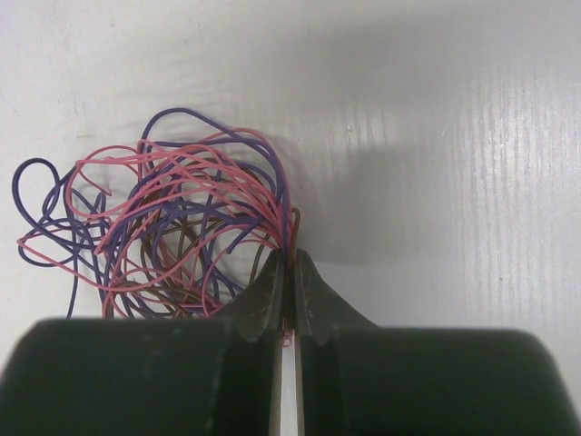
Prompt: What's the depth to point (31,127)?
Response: 190 mm.

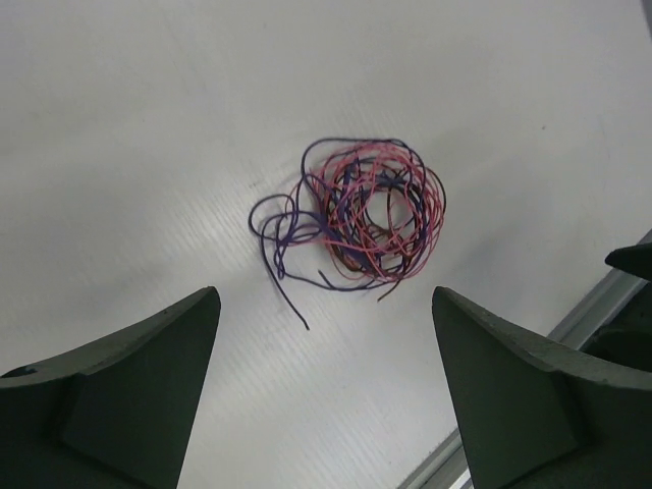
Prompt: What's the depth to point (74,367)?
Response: 76 mm.

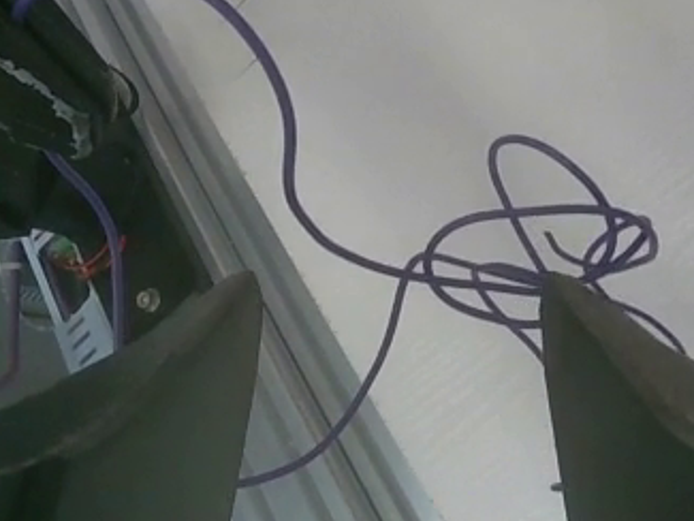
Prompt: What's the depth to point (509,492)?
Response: 373 mm.

